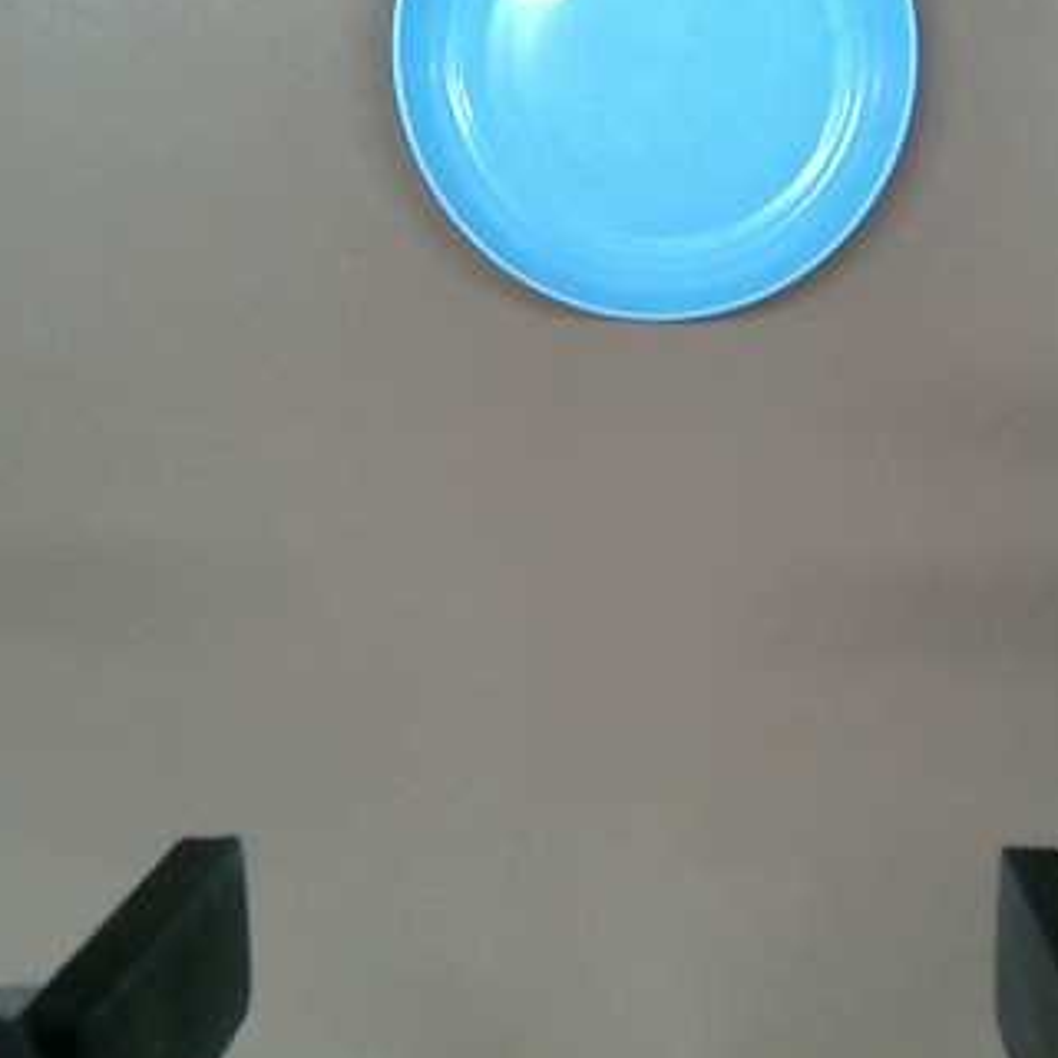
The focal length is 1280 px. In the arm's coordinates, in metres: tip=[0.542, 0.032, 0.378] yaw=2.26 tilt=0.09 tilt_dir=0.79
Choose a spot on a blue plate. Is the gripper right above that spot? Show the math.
Blue plate: pixel (656, 11)
Going straight down, the gripper lands at: (675, 367)
Offset right in the picture: about -0.004 m
Offset up in the picture: about 0.141 m
Picture right, in the arm's axes = (cos(yaw), sin(yaw)) = (cos(2.26), sin(2.26)) = (-0.636, 0.772)
Picture up, in the arm's axes = (-sin(yaw), cos(yaw)) = (-0.772, -0.636)
Move = offset right * picture right + offset up * picture up = -0.004 * (-0.636, 0.772) + 0.141 * (-0.772, -0.636) = (-0.106, -0.093) m
New position = tip + move = (0.542, 0.032) + (-0.106, -0.093) = (0.436, -0.061) m
Length of the move = sqrt((-0.106)^2 + (-0.093)^2) = 0.141 m
Lined up (within 0.02 m)? 0.141 >= 0.02, so no
